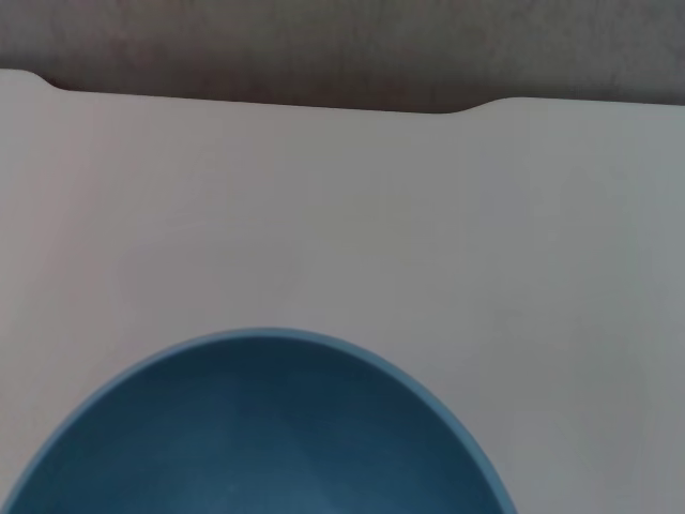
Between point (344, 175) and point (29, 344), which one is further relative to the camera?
point (344, 175)

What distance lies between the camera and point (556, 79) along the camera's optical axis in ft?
1.661

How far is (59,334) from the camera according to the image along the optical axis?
385 mm

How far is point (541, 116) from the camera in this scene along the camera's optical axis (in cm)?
48.9

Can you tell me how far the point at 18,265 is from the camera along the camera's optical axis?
424 mm

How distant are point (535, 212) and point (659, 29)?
167 millimetres

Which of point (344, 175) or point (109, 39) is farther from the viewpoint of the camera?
point (109, 39)

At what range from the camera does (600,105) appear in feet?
1.613

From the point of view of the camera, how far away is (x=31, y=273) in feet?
1.373

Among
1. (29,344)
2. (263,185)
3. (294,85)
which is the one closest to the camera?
(29,344)

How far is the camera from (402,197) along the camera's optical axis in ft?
1.451

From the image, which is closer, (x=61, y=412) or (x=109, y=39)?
(x=61, y=412)

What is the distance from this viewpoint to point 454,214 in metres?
0.428

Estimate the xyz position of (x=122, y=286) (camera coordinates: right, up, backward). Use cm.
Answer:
(-14.2, -1.7, -40.7)

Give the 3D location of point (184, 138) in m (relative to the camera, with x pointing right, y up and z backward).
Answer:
(-0.127, 0.092, -0.500)

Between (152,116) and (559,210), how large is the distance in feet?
1.051

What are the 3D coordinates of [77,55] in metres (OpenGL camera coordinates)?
(-0.242, 0.181, -0.583)

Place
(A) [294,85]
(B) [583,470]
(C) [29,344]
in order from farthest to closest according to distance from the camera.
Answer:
(A) [294,85]
(C) [29,344]
(B) [583,470]

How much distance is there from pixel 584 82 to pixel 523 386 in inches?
10.79

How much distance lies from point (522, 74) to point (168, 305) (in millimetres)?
319

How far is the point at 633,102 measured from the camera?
512 millimetres

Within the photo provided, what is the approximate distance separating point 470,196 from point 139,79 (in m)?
0.331

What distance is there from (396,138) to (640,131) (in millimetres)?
175
